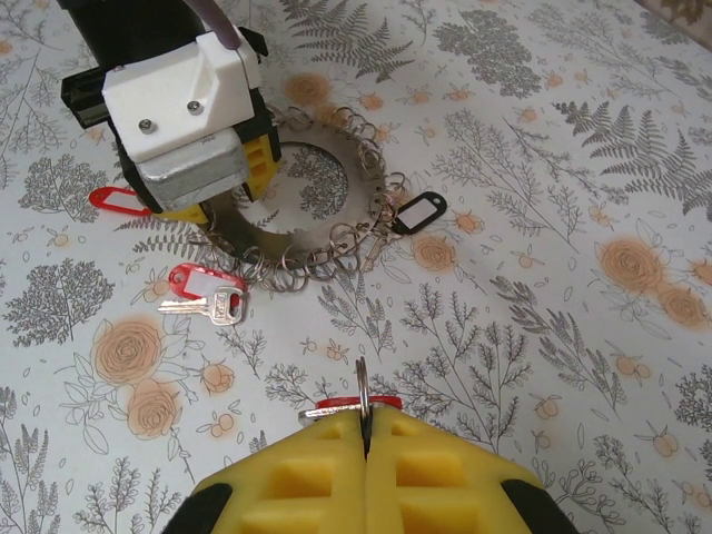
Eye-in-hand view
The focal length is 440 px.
### If the red tag at x=191, y=280 were moved farther out on its current side of the gripper, which way would it go in the image, right or left?
left

### In a mirror-image copy of this picture, where would the small black tag at x=426, y=208 be relative to the red tag at x=191, y=280: left or right?
left

